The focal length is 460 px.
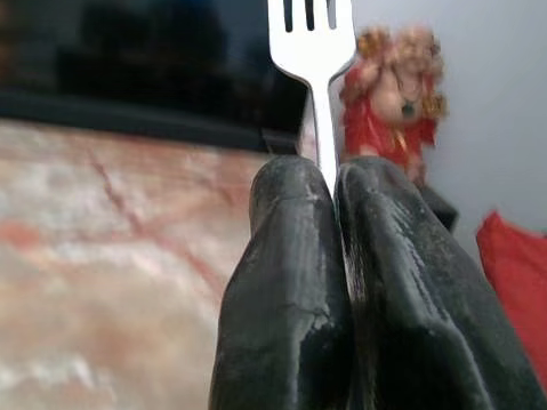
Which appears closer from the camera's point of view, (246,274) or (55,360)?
(246,274)

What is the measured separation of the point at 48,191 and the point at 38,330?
0.803 ft

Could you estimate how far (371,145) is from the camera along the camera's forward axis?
133.3 centimetres

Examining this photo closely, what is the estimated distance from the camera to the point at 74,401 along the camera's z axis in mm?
270

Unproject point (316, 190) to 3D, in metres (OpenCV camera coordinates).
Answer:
(0.008, -0.003, 0.084)

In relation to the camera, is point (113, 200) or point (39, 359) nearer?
point (39, 359)

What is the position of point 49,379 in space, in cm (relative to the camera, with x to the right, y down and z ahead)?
(-13.6, 10.6, 28.1)

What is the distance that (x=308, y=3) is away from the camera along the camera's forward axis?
130mm

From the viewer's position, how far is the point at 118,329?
33.3cm

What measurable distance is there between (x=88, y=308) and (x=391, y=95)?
3.656 feet

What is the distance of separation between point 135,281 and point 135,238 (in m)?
0.076

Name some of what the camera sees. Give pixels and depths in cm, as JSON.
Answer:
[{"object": "fork", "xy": [313, 53], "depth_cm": 12.1}]

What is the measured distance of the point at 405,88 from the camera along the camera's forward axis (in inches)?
50.77

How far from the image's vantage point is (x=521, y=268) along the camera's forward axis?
85.7 centimetres

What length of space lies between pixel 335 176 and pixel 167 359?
25.2 centimetres

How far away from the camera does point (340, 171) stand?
3.79 inches

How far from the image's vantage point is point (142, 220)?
0.496 metres

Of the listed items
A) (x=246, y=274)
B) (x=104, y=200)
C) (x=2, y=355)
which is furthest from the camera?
(x=104, y=200)
